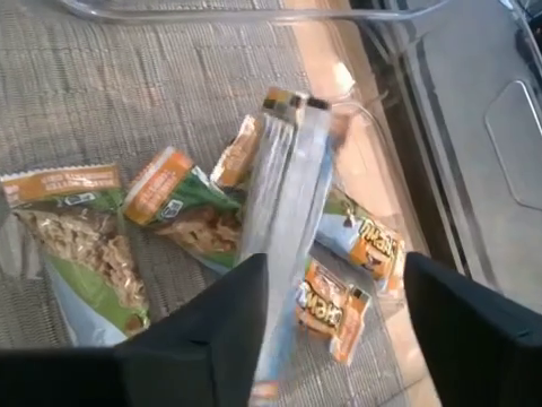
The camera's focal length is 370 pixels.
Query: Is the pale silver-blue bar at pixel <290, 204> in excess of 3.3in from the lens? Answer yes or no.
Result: yes
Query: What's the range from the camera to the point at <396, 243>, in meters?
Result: 0.23
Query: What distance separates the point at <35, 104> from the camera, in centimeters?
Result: 17
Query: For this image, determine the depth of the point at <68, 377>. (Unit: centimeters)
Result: 4
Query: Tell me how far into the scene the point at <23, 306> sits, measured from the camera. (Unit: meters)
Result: 0.15
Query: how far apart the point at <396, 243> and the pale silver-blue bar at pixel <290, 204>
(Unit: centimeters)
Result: 10
